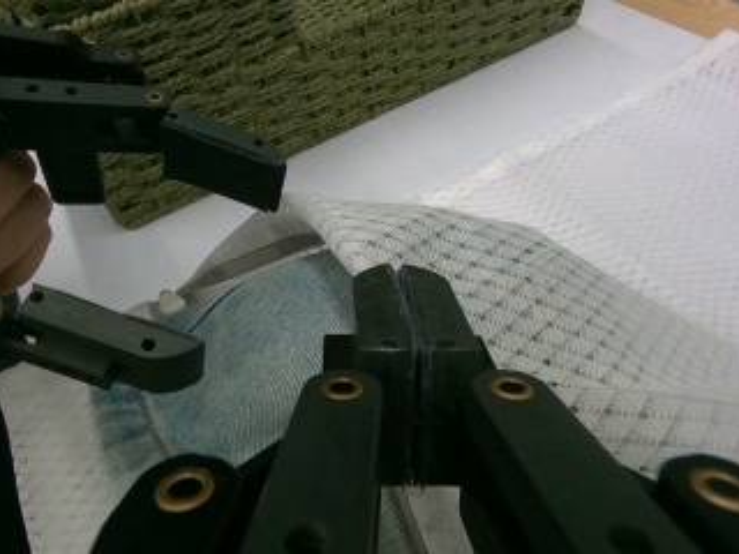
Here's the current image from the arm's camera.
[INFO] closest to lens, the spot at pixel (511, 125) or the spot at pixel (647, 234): the spot at pixel (647, 234)
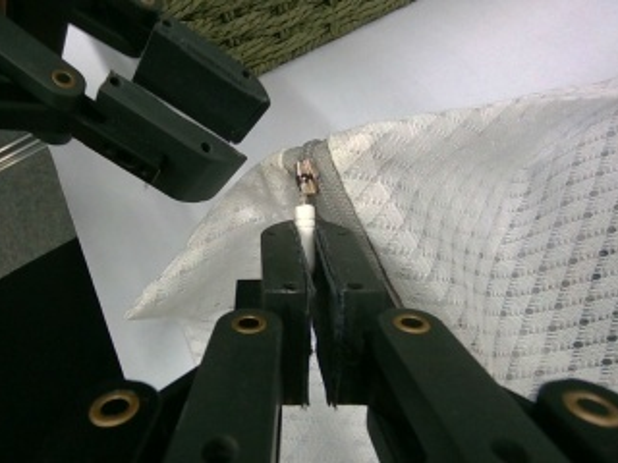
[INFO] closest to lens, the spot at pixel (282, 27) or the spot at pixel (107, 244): the spot at pixel (107, 244)
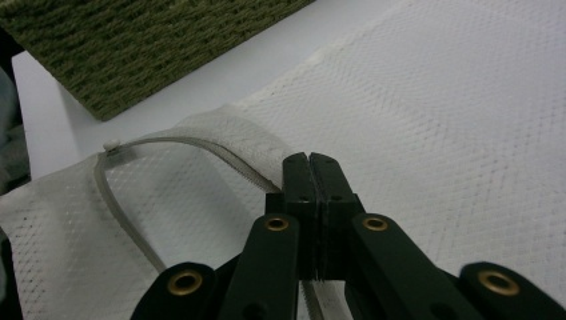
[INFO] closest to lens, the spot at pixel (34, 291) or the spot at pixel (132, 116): the spot at pixel (34, 291)
